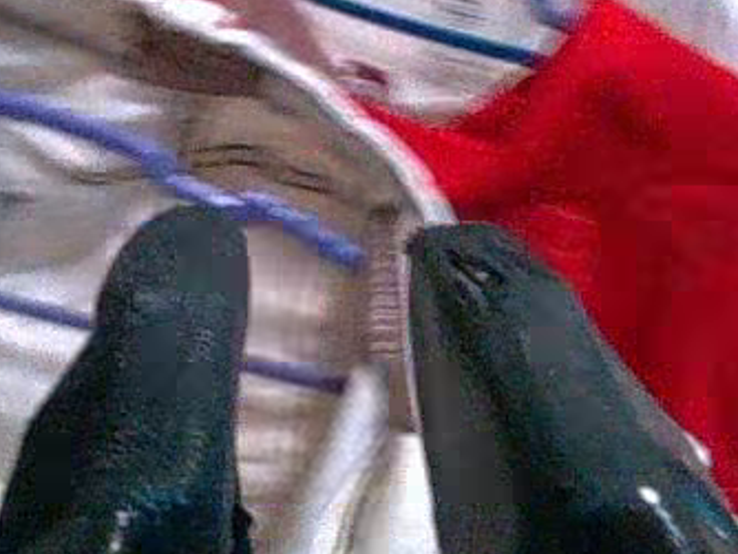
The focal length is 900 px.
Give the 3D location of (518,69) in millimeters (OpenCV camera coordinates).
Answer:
(55, -78, 341)

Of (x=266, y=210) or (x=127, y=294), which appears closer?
(x=127, y=294)

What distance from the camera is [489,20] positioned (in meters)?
0.351

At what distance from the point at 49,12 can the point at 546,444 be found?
0.183m

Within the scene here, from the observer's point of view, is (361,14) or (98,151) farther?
(361,14)

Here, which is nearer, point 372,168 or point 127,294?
point 127,294

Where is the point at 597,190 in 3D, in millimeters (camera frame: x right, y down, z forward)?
(82, -32, 336)

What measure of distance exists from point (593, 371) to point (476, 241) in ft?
0.060

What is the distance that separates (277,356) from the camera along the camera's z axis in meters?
0.265

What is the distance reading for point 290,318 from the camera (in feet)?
0.851

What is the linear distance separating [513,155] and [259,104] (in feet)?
0.397

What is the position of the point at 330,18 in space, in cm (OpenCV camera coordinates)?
(-1.5, -9.9, 33.9)

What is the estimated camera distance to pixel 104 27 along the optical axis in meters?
0.211

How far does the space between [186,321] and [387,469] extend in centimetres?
16.7

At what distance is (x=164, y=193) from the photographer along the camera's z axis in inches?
9.74

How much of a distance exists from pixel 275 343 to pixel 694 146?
0.166 meters

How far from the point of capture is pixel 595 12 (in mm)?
302

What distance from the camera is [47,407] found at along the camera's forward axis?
6.8 cm

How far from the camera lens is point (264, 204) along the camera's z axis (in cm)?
24.3

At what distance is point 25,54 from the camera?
0.215 m

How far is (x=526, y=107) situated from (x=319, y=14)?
0.284ft

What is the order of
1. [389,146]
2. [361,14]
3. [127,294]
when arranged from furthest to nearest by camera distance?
1. [361,14]
2. [389,146]
3. [127,294]

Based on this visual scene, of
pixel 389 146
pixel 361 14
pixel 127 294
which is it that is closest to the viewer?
pixel 127 294
